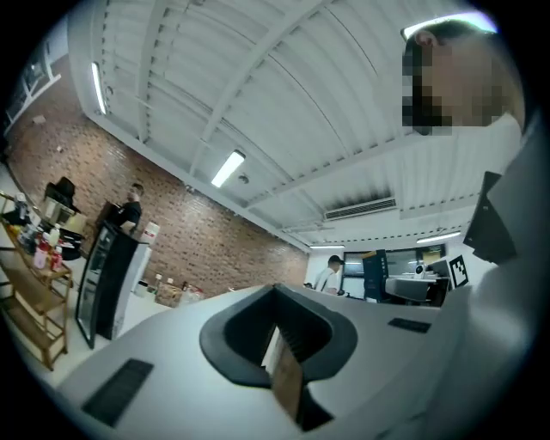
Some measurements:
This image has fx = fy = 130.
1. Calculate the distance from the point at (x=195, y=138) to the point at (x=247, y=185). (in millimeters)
I'd say 1878 millimeters.
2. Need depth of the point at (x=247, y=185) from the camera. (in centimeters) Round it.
About 376 centimeters.
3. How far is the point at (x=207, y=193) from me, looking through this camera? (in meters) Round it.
About 3.70 meters.
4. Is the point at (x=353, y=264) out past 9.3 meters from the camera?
nope
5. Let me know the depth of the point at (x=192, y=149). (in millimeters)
Looks like 2863 millimeters.
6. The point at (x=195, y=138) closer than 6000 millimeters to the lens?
yep
